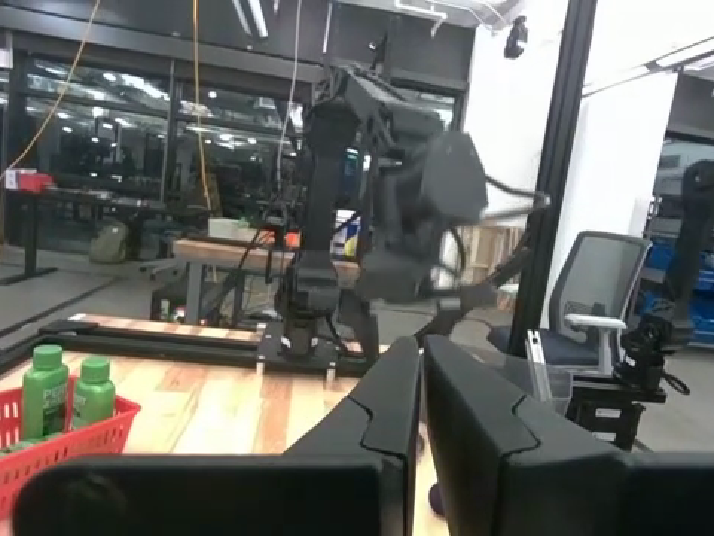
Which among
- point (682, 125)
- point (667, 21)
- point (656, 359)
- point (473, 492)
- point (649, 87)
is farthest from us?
point (682, 125)

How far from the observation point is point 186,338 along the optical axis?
0.794 m

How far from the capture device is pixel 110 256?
4.084 m

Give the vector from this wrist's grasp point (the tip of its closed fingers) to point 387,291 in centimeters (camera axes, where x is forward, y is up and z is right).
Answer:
(32.6, -0.1, 1.2)

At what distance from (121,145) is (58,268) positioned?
1.211 meters

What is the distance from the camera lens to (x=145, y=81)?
3811 millimetres

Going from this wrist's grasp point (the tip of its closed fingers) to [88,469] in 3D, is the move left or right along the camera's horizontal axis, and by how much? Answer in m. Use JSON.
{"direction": "left", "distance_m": 0.035}

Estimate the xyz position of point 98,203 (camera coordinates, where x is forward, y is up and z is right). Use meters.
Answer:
(3.677, 0.482, -1.919)

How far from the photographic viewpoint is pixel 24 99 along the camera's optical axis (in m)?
3.776

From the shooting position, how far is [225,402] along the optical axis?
0.620 meters

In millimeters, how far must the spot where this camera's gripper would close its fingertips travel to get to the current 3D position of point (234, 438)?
485

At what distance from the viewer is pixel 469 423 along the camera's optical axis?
7.0 cm

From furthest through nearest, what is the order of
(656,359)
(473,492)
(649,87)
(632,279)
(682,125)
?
(682,125), (649,87), (632,279), (656,359), (473,492)

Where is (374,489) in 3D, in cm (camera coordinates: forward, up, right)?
(3.5, -1.6, 0.1)

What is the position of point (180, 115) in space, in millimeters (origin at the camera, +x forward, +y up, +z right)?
(3837, 1192, -1373)

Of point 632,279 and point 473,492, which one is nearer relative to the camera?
point 473,492

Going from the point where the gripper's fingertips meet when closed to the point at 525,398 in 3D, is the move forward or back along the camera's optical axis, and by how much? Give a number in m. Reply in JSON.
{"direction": "back", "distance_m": 0.036}

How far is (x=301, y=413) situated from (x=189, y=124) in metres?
3.691

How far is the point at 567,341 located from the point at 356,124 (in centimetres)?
202.8

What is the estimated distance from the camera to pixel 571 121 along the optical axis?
72.4cm

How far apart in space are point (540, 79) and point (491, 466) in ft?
14.192

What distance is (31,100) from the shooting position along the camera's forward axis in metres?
3.779

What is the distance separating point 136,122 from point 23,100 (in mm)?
842

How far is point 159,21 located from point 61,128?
3.661ft

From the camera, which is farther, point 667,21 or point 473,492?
point 667,21

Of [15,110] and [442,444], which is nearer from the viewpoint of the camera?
[442,444]

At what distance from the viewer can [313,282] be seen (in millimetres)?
723
